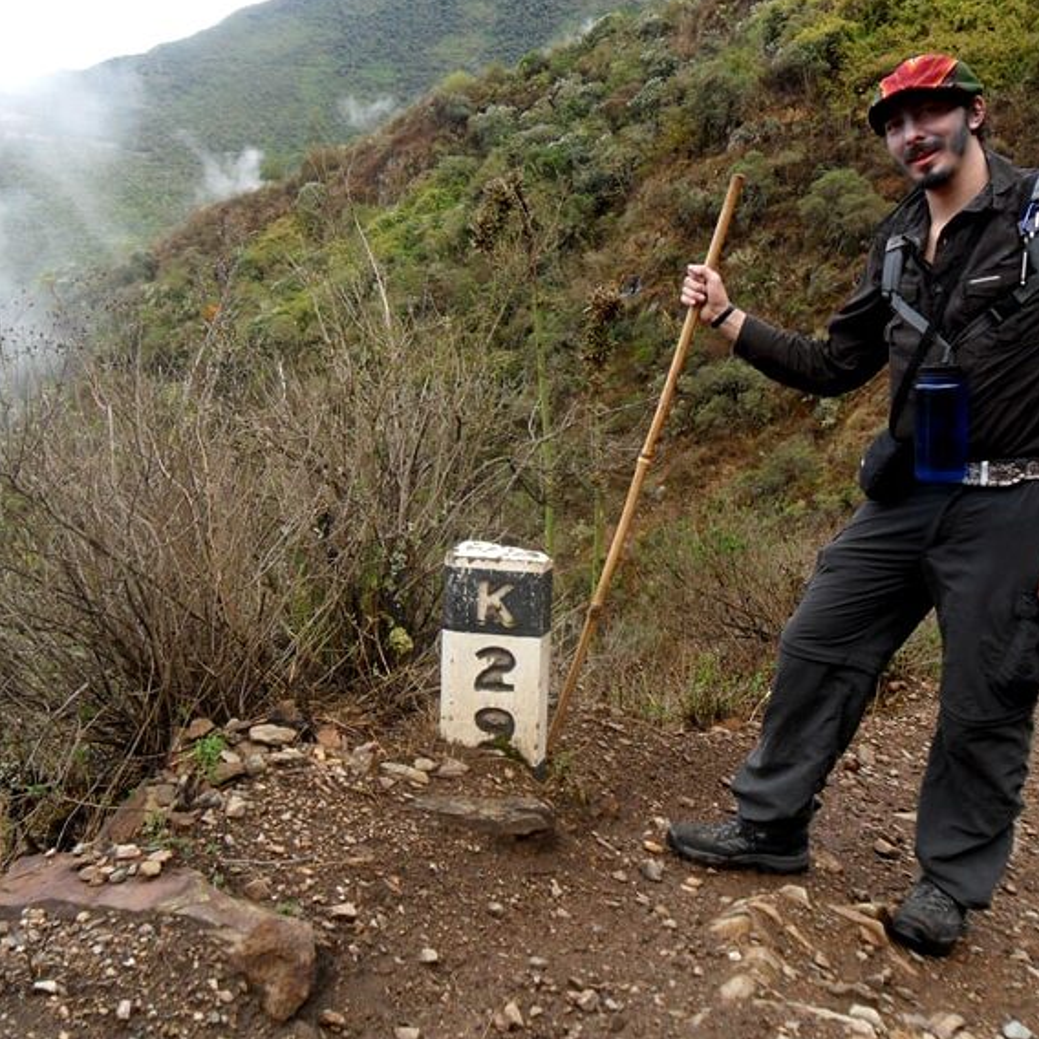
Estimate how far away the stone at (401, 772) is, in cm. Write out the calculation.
Opposite edges: (379, 767), (429, 780)
Real size ≈ 15.7 cm
Size in the image = √((429 - 379)² + (780 - 767)²) = 52 px
Focal length ≈ 980 px
Depth = focal length · real size / size in the image = 980 · 15.7 / 52 = 295.9 cm
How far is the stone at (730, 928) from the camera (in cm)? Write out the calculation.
Opposite edges: (709, 928), (751, 928)
Real size ≈ 10.6 cm
Size in the image = 751 - 709 = 42 px
Depth = focal length · real size / size in the image = 980 · 10.6 / 42 = 247.3 cm
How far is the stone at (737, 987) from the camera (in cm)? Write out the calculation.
Opposite edges: (718, 990), (756, 990)
Real size ≈ 8.7 cm
Size in the image = 756 - 718 = 38 px
Depth = focal length · real size / size in the image = 980 · 8.7 / 38 = 224.4 cm
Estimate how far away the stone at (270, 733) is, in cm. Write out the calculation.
Opposite edges: (248, 731), (296, 739)
Real size ≈ 15.8 cm
Size in the image = √((296 - 248)² + (739 - 731)²) = 49 px
Depth = focal length · real size / size in the image = 980 · 15.8 / 49 = 316.0 cm
